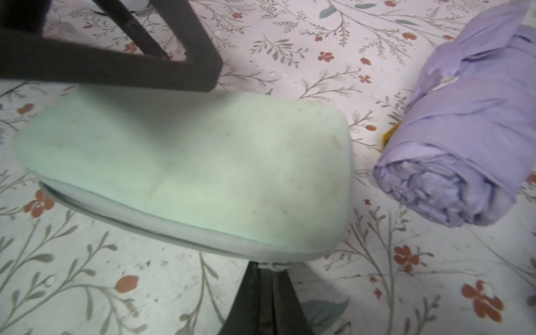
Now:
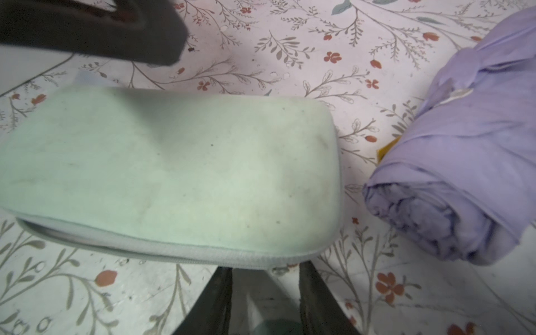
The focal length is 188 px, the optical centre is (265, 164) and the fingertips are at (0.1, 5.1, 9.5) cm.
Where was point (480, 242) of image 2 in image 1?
[484, 204]
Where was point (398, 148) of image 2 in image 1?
[404, 130]
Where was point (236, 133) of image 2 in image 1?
[251, 127]
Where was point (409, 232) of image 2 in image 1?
[421, 204]
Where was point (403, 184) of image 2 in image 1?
[414, 160]
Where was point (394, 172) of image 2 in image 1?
[404, 150]
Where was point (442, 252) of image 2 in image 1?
[451, 218]
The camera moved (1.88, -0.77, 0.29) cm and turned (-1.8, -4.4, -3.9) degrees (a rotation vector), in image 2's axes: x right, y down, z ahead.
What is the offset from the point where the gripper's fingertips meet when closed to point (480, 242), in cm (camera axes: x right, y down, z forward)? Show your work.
In image 1: (484, 204)
Lens distortion: small
With the camera's turn undone = (484, 204) rotated by (1.8, 4.4, 3.9) degrees = (516, 218)
Disparity in x = 516 - 480 = 36 px
Pixels from centre = 516 - 265 = 251 px
Depth = (focal length * move right - pixels from centre * move ahead) / disparity = (188 * 1.88 - 251 * 0.29) / 36 = (353.44 - 72.79) / 36 = 280.65 / 36 = 7.8 cm
Right of the camera = (x - centre x) * depth / focal length = (480 - 265) * 7.8 / 188 = 8.9 cm
Down from the camera = (y - centre y) * depth / focal length = (242 - 164) * 7.8 / 188 = 3.2 cm
From the fingertips = (right, down, depth) - fingertips = (8.9, 3.2, 7.8) - (0.1, 5.1, 9.5) = (8.8, -1.9, -1.7) cm
Between the fingers? no
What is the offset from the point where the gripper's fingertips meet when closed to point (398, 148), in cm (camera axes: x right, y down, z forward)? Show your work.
In image 1: (404, 130)
Lens distortion: small
With the camera's turn undone = (404, 130) rotated by (1.8, 4.4, 3.9) degrees = (431, 132)
Disparity in x = 431 - 398 = 33 px
Pixels from centre = 431 - 265 = 166 px
Depth = (focal length * move right - pixels from centre * move ahead) / disparity = (188 * 1.88 - 166 * 0.29) / 33 = (353.44 - 48.14) / 33 = 305.3 / 33 = 9.3 cm
Right of the camera = (x - centre x) * depth / focal length = (398 - 265) * 9.3 / 188 = 6.6 cm
Down from the camera = (y - centre y) * depth / focal length = (148 - 164) * 9.3 / 188 = -0.8 cm
From the fingertips = (right, down, depth) - fingertips = (6.6, -0.8, 9.3) - (0.1, 5.1, 9.5) = (6.5, -5.9, -0.2) cm
Between the fingers? no
